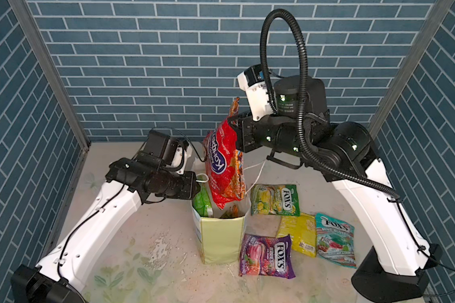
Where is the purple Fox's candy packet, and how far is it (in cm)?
(259, 256), 88.0 cm
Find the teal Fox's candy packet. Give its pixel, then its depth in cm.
(336, 246), 89.5 cm
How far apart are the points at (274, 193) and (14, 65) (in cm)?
88.8
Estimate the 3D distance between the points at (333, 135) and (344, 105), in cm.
79.3
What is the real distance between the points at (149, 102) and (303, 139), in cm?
81.6
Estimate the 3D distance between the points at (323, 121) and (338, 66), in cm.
68.5
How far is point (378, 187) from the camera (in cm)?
41.9
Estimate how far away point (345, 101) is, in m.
1.118
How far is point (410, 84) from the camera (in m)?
1.010
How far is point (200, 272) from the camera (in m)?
0.894
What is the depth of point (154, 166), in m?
0.584
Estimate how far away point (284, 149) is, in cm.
48.8
